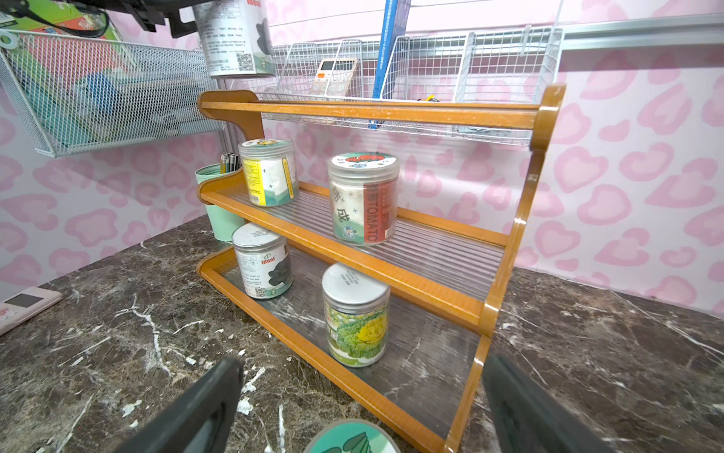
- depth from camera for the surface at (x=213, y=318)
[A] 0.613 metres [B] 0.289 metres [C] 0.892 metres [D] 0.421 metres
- D
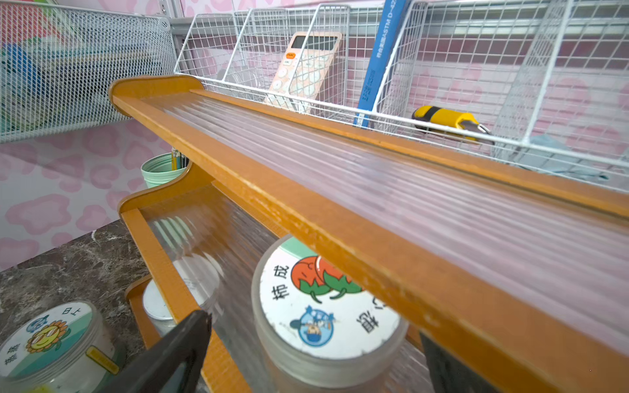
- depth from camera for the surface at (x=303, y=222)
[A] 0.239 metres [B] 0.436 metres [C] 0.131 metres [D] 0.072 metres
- D
